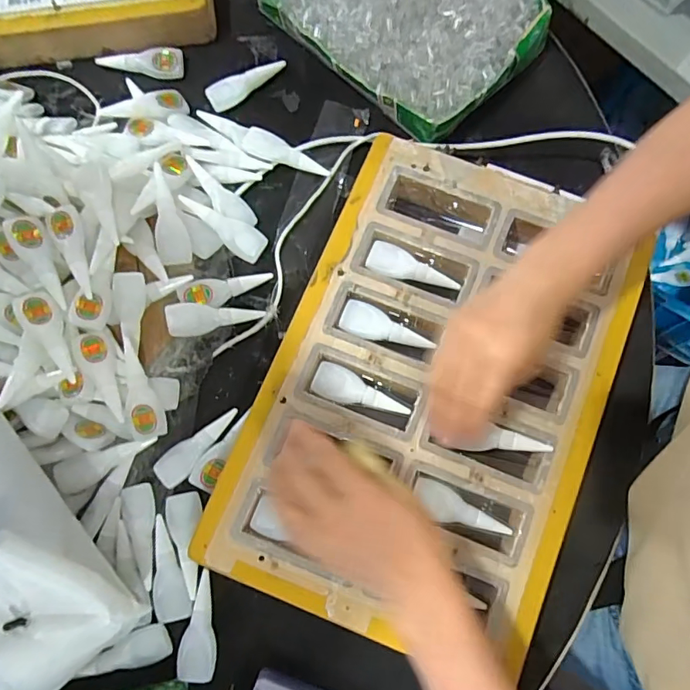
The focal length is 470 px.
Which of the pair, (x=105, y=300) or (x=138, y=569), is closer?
(x=138, y=569)

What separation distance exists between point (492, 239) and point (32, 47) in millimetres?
517

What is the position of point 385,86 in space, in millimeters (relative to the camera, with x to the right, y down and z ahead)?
(46, -262, 522)

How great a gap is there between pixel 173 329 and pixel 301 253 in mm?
144

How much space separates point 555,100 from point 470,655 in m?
0.59

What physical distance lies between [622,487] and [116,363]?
1.570 feet

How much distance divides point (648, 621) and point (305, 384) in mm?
300

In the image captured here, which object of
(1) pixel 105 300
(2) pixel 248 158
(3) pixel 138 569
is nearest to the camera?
(3) pixel 138 569

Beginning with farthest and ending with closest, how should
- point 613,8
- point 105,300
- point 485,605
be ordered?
point 613,8 → point 105,300 → point 485,605

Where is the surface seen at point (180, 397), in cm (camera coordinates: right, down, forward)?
(-15.2, 5.3, 44.5)

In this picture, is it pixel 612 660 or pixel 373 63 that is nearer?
pixel 612 660

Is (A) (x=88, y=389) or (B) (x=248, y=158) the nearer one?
(A) (x=88, y=389)

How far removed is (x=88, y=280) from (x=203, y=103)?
23.0 centimetres

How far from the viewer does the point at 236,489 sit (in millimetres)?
385

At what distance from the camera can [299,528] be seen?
296mm

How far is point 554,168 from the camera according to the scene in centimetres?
50.8

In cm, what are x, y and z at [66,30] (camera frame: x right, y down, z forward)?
(-28.2, -31.6, 54.7)

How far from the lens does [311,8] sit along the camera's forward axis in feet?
1.78

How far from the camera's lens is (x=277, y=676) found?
1.180 feet

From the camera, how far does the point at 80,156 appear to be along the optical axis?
48.7cm

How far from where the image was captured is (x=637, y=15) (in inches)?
22.02

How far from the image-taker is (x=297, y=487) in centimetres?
30.0

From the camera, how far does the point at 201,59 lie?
566mm
